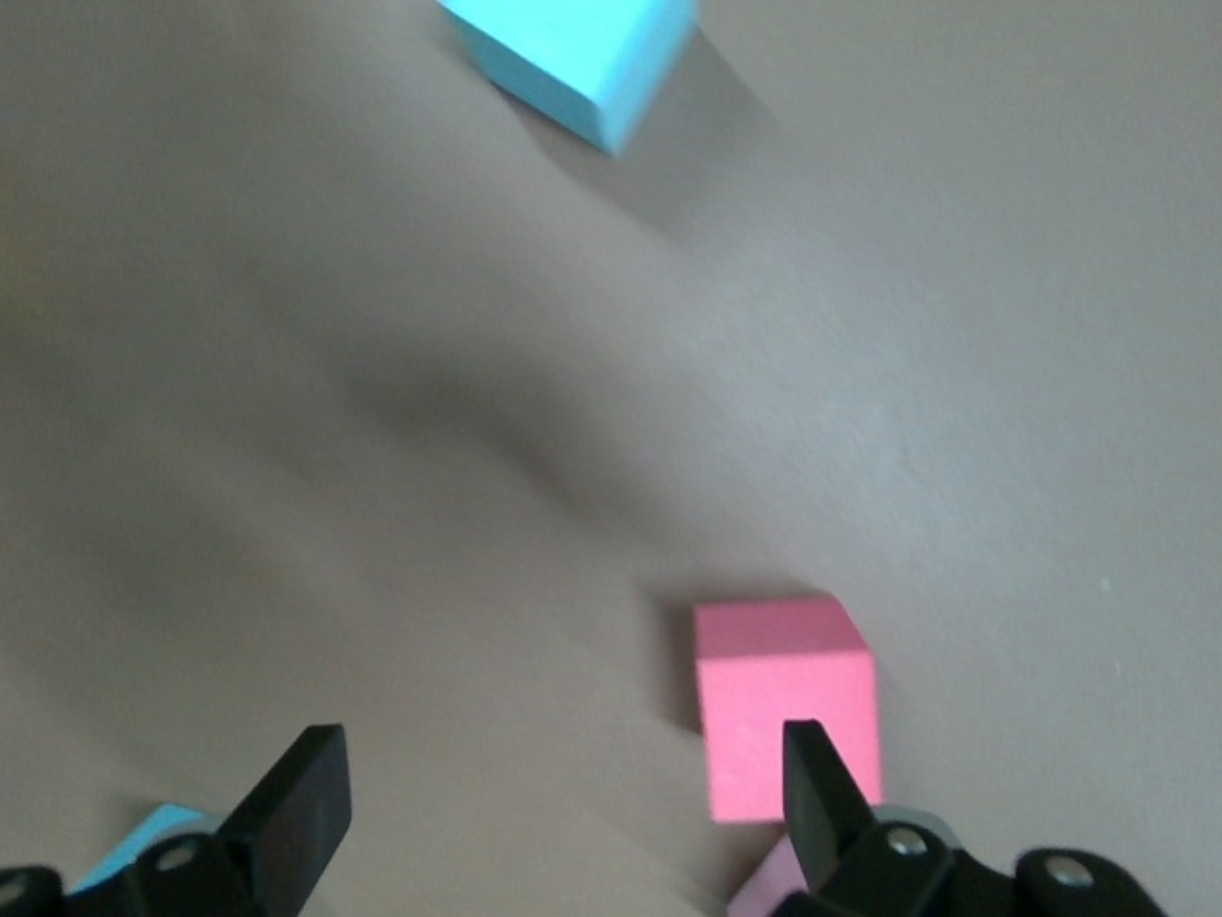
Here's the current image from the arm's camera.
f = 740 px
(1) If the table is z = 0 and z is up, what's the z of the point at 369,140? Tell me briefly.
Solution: Its height is 0 mm.
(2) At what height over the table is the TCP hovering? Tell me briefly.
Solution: The tips are 144 mm up.
